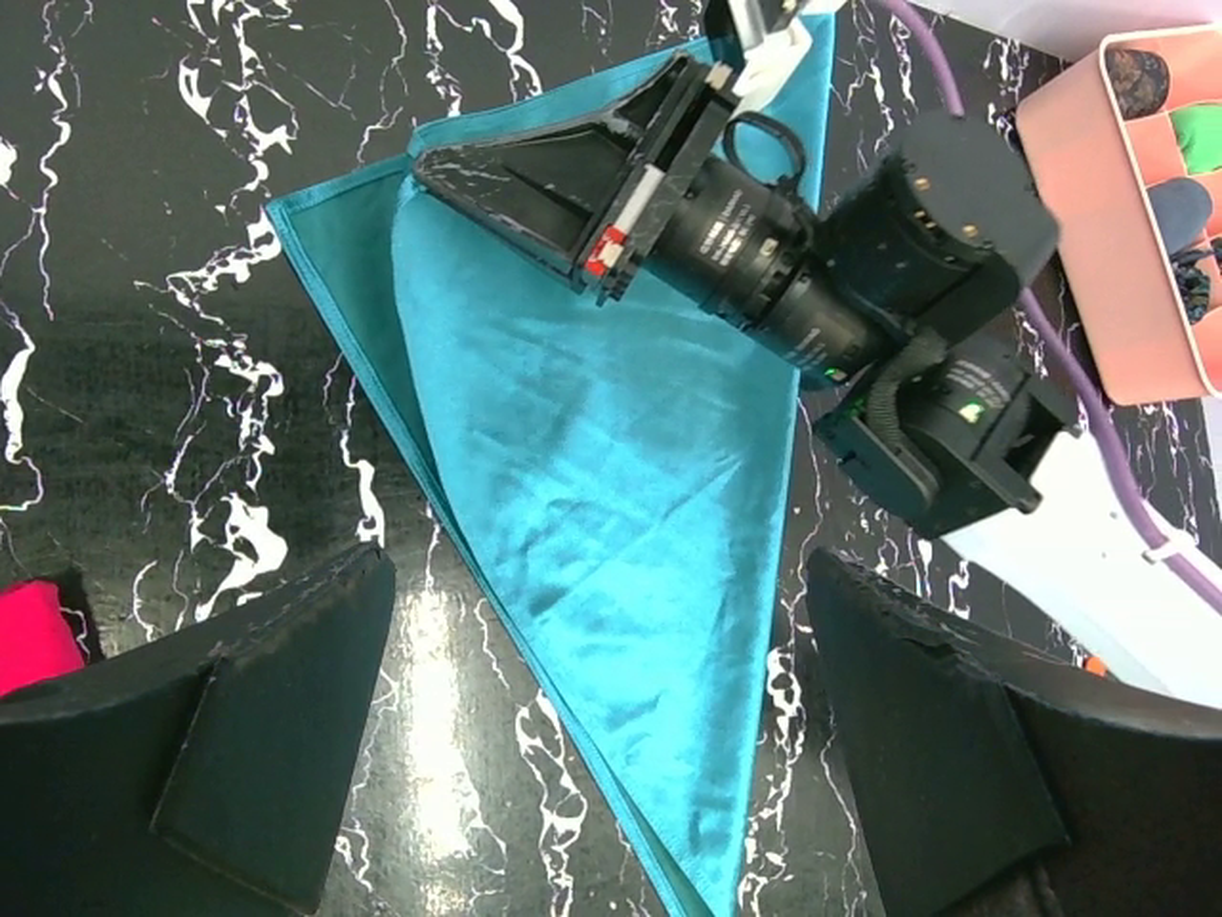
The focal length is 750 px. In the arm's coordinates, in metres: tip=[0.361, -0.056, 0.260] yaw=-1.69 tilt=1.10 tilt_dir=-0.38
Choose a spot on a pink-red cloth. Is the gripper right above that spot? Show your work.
Pink-red cloth: at (41, 648)
Where the gripper would land: (381, 581)
Error right in the picture ≈ -0.127 m
Error up in the picture ≈ -0.028 m
Picture right, in the arm's axes = (cos(yaw), sin(yaw)) = (cos(-1.69), sin(-1.69)) = (-0.119, -0.993)
Picture up, in the arm's axes = (-sin(yaw), cos(yaw)) = (0.993, -0.119)
Move = error right · picture right + error up · picture up = -0.127 · (-0.119, -0.993) + (-0.028) · (0.993, -0.119) = (-0.013, 0.129) m
New position = tip + move = (0.361, -0.056) + (-0.013, 0.129) = (0.348, 0.073) m
Length of the move = √((-0.013)² + 0.129²) = 0.130 m
Lined up (within 0.02 m)? 0.130 ≥ 0.02, so no
